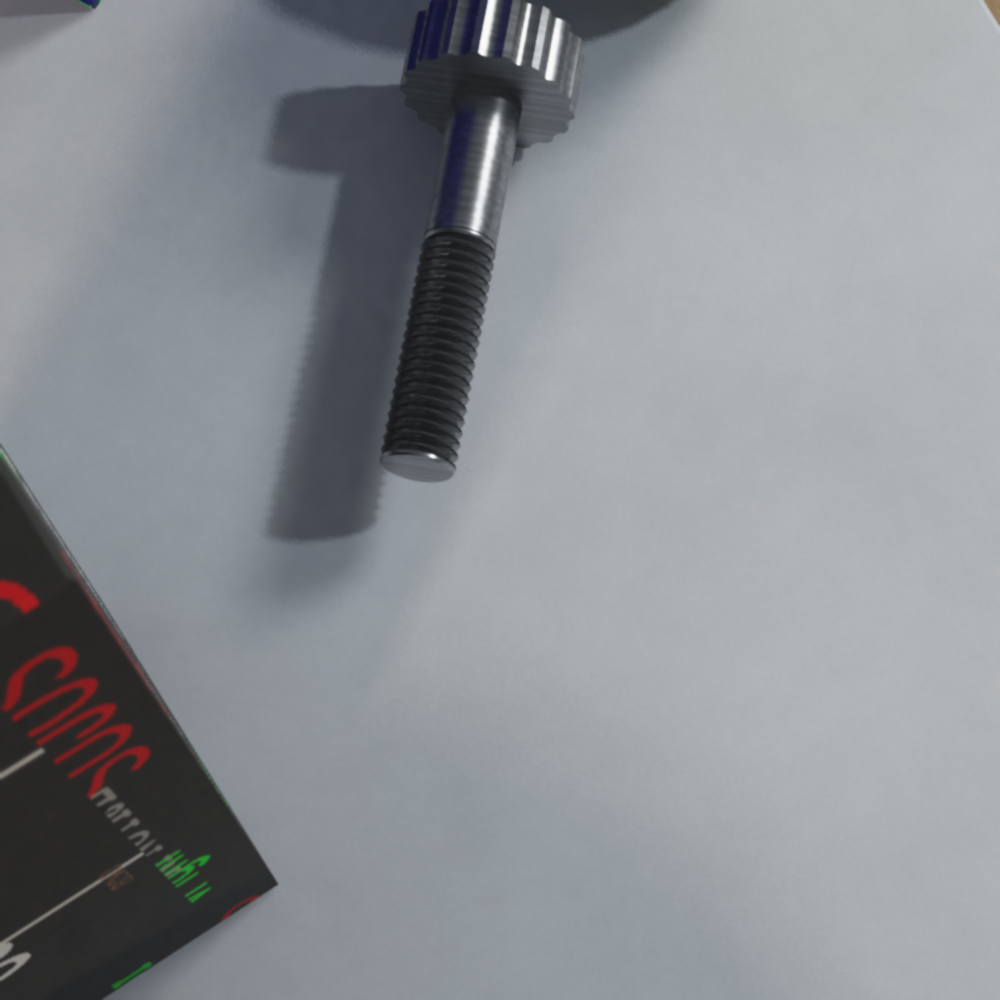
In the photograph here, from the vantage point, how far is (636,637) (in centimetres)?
41.1

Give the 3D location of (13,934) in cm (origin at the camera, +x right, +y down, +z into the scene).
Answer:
(-7.5, 6.7, 30.8)

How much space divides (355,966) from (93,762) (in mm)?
142

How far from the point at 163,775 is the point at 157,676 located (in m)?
0.13

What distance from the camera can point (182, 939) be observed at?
1.256ft

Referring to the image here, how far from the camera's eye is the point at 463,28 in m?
0.42

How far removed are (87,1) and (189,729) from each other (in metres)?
0.17

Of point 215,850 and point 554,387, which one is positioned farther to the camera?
point 554,387

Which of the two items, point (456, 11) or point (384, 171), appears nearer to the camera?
point (456, 11)

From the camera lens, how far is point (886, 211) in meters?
0.44

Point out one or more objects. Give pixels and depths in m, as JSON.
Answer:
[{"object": "bolt", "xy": [483, 112], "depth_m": 0.422}]

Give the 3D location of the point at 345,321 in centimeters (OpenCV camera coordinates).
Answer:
(-3.4, -3.9, 43.5)

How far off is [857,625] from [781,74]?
0.430 feet

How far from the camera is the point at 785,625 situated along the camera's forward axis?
41.2cm

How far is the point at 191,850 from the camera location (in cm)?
32.9

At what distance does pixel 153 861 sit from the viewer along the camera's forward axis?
32.1 cm

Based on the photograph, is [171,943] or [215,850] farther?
[171,943]

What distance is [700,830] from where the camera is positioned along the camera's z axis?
0.40 m
